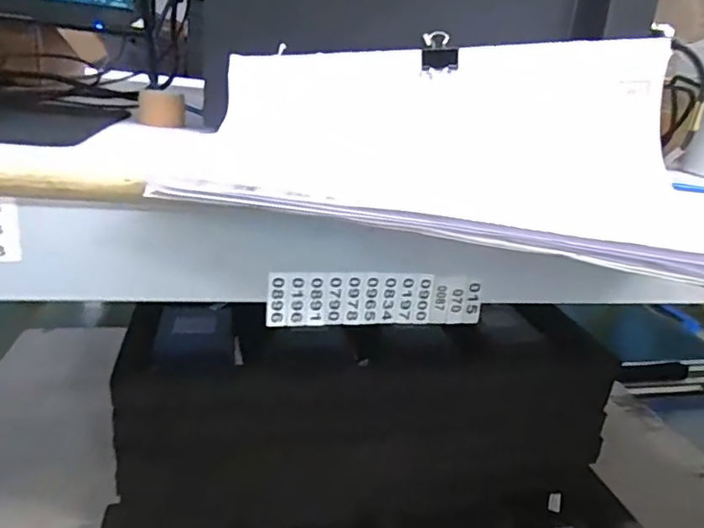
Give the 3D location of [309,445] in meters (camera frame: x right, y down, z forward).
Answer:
(-0.040, 0.172, 0.530)

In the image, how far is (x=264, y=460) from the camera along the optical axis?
1.667 feet

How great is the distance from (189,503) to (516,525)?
0.302 meters

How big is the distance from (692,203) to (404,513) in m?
0.376

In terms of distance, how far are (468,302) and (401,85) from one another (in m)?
0.159

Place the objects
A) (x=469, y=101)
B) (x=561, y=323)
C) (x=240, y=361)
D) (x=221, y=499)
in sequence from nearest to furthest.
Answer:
(x=469, y=101) → (x=221, y=499) → (x=240, y=361) → (x=561, y=323)

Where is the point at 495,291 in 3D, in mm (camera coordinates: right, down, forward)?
(83, 16, 315)

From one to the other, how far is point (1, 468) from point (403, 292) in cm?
54.7

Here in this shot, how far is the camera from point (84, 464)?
61.7cm

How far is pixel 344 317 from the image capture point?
301mm

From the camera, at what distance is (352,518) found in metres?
0.517

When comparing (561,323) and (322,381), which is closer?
(322,381)

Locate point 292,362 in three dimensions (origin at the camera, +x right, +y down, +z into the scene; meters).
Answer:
(-0.058, 0.098, 0.556)

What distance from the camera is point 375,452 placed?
556 millimetres

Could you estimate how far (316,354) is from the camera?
0.566m

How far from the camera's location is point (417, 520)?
52.6 centimetres

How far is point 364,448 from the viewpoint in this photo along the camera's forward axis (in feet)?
1.815

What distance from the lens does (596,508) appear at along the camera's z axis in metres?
0.558

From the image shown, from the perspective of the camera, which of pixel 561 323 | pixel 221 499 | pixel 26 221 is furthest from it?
pixel 561 323

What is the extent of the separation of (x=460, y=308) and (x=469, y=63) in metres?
0.168

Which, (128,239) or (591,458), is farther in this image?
(591,458)

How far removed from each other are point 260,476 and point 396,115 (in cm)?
33.5

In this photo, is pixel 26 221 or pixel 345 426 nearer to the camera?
pixel 26 221
